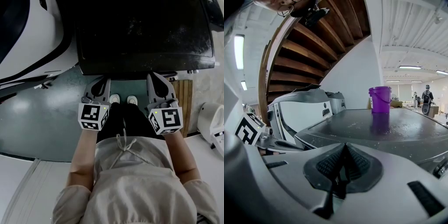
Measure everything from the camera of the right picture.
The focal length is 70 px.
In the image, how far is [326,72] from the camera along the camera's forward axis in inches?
61.36

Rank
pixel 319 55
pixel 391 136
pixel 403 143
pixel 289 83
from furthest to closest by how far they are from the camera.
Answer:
1. pixel 289 83
2. pixel 319 55
3. pixel 391 136
4. pixel 403 143

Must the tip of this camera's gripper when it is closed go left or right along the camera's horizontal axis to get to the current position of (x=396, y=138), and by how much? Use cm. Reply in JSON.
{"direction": "right", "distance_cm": 14.0}

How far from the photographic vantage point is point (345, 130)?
228 mm

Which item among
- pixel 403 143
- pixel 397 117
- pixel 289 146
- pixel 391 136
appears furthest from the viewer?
pixel 397 117

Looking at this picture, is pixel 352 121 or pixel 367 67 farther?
pixel 367 67

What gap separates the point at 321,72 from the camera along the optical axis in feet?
5.054

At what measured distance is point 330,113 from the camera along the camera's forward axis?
0.738 metres

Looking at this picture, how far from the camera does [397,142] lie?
106mm

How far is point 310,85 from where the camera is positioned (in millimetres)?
598

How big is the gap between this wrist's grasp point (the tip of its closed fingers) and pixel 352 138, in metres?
0.077

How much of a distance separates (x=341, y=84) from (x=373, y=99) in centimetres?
123.8

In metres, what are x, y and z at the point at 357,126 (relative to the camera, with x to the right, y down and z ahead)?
(0.083, 0.058, 0.243)

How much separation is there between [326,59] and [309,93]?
1.317m

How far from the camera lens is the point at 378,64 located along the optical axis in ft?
3.421

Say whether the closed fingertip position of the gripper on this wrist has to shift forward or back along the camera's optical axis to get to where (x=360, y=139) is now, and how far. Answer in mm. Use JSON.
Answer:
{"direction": "forward", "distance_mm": 53}

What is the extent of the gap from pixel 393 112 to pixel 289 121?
0.744 m

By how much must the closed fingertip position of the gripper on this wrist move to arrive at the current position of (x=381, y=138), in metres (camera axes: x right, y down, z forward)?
(0.106, 0.021, 0.031)

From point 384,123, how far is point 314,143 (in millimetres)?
259

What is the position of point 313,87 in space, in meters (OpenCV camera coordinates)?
(-0.224, -0.235, 0.618)

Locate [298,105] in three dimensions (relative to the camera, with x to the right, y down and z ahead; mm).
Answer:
(-264, -47, 448)

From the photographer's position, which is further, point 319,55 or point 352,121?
point 319,55

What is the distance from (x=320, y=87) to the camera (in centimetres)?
176.0

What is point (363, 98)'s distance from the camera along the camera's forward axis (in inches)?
53.72

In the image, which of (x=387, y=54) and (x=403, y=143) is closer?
(x=403, y=143)

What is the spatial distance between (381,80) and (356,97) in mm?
706

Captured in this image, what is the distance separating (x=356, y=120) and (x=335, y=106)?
0.829 m
